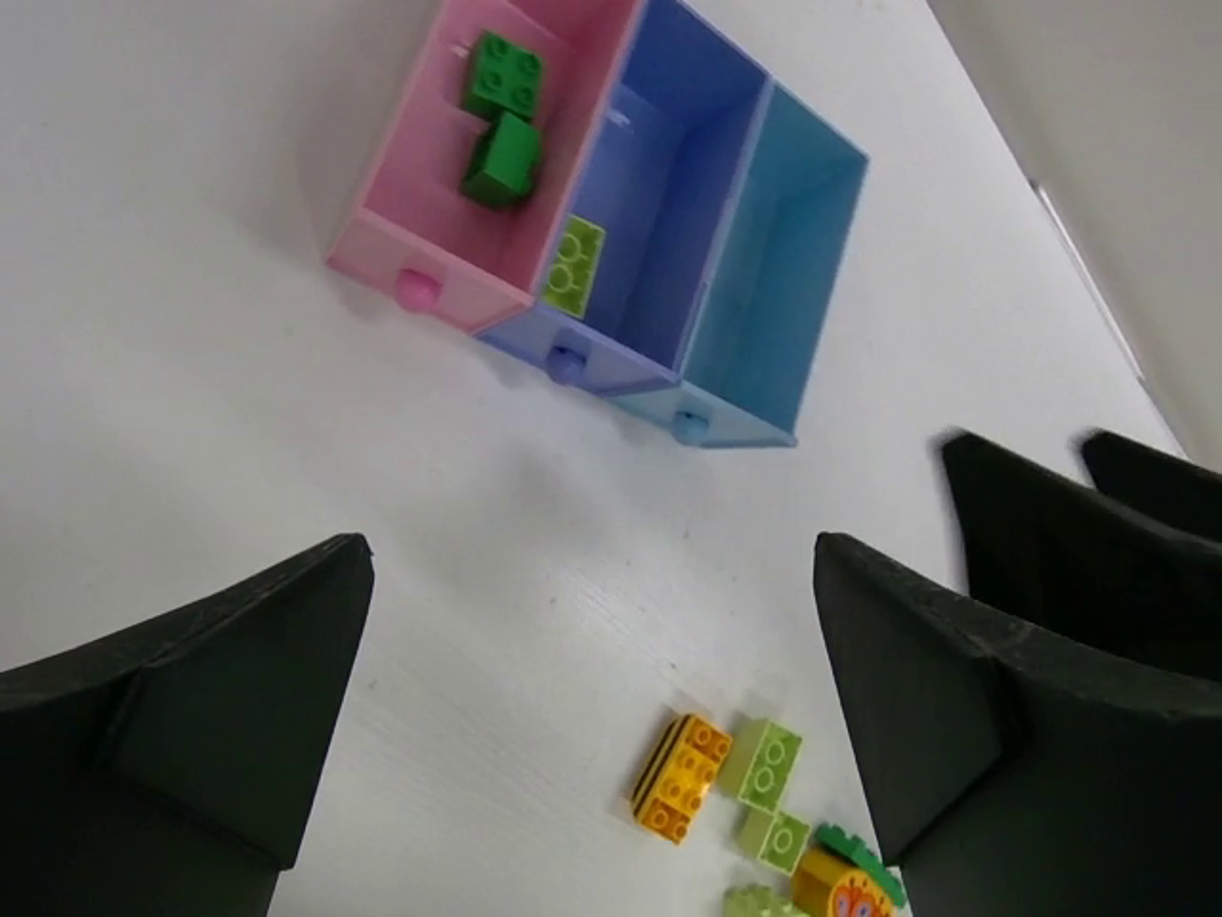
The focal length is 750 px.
The real width of the light green brick at (757, 768) is roughly 3.8 cm.
The camera is separated from the light green brick at (757, 768) by 42.1 cm.
